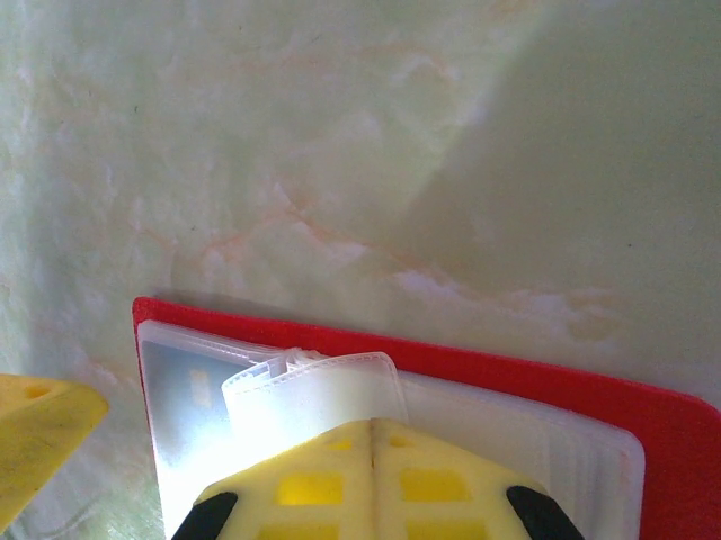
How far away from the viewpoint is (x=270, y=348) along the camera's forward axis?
0.115m

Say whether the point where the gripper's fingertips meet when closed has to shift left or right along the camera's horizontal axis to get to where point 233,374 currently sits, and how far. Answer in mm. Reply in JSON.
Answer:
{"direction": "left", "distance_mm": 38}

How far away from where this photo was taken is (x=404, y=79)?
3.37 inches

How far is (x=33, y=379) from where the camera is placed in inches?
5.17

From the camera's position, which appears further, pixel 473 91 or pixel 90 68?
pixel 90 68

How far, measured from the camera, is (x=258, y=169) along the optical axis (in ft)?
0.366

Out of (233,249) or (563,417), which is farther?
(233,249)

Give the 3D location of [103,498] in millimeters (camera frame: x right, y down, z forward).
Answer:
(-122, 107, 203)

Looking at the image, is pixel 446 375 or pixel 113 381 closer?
pixel 446 375

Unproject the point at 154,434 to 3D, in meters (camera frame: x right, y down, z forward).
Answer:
(-0.073, 0.058, 0.153)

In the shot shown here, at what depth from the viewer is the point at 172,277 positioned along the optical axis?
0.140 metres

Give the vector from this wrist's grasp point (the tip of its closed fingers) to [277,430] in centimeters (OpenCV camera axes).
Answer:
(-2.4, 0.5, 2.0)

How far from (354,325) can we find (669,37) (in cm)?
7.7

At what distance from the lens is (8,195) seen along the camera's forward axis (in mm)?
204

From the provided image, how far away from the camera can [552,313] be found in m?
0.078

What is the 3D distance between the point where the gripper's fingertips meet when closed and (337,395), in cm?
1.4

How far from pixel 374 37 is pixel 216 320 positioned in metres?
0.086

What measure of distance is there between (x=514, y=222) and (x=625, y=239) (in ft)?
0.058

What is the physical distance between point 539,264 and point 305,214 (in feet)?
0.178

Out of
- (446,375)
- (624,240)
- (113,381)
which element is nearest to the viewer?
(624,240)

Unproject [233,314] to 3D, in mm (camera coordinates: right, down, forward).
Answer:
(-37, 12, 125)

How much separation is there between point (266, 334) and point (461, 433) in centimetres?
5.6

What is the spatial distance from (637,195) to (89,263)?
0.597 ft

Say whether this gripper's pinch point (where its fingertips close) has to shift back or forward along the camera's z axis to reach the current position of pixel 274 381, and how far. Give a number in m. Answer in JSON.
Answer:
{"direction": "forward", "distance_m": 0.019}

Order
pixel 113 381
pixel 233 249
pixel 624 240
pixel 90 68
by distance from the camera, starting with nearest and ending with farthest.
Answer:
pixel 624 240
pixel 233 249
pixel 90 68
pixel 113 381

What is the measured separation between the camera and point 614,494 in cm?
7.4

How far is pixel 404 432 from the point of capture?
0.083m
